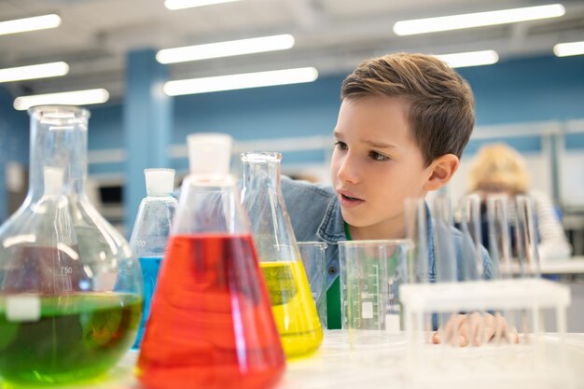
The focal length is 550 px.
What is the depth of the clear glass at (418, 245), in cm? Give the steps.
Opposite edges: (414, 198), (418, 282)
Actual size ≈ 7.1 cm
Size in the image = √((418 - 414)² + (282 - 198)²) = 84 px
Depth = focal length · actual size / size in the image = 550 · 7.1 / 84 = 46.5 cm
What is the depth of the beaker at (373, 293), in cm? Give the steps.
Opposite edges: (373, 240), (373, 344)
Actual size ≈ 10.8 cm
Size in the image = 344 - 240 = 104 px
Depth = focal length · actual size / size in the image = 550 · 10.8 / 104 = 57.1 cm
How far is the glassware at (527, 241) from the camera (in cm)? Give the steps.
Opposite edges: (524, 195), (529, 276)
Actual size ≈ 7.2 cm
Size in the image = √((529 - 524)² + (276 - 195)²) = 81 px
Depth = focal length · actual size / size in the image = 550 · 7.2 / 81 = 48.9 cm
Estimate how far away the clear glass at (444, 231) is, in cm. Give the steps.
Opposite edges: (442, 193), (447, 282)
Actual size ≈ 7.8 cm
Size in the image = √((447 - 442)² + (282 - 193)²) = 89 px
Depth = focal length · actual size / size in the image = 550 · 7.8 / 89 = 48.2 cm
